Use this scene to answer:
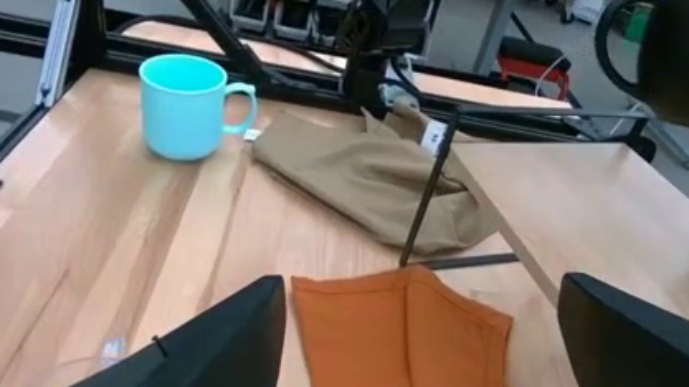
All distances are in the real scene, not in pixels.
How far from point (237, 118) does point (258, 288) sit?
607mm

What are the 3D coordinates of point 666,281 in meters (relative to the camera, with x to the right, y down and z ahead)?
(0.214, 0.059, 0.341)

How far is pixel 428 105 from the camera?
0.778 meters

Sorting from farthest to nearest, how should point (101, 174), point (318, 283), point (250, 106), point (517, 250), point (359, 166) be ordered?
point (250, 106) > point (359, 166) > point (101, 174) > point (318, 283) > point (517, 250)

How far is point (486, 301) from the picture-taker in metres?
0.503

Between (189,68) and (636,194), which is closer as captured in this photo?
(636,194)

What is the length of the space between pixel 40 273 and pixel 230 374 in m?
0.431

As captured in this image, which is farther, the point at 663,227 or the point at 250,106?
the point at 250,106

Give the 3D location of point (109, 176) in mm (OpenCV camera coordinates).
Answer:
(-236, -17, 547)

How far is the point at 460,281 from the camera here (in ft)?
1.706

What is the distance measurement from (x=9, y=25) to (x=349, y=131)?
46.6cm

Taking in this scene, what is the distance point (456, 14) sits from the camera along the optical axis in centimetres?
365.4

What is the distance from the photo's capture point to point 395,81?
0.739 meters

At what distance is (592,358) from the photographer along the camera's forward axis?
8.9 centimetres

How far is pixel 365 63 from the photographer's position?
0.717m

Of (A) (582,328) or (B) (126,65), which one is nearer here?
(A) (582,328)

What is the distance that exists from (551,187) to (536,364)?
16.1 centimetres

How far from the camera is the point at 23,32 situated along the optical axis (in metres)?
0.711

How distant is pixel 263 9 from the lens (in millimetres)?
2246

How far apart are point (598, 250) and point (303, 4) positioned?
2103mm

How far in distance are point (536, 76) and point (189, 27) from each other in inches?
87.28

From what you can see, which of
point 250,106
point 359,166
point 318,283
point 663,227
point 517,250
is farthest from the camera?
point 250,106

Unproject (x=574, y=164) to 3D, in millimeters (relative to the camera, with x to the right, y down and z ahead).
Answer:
(196, -25, 446)
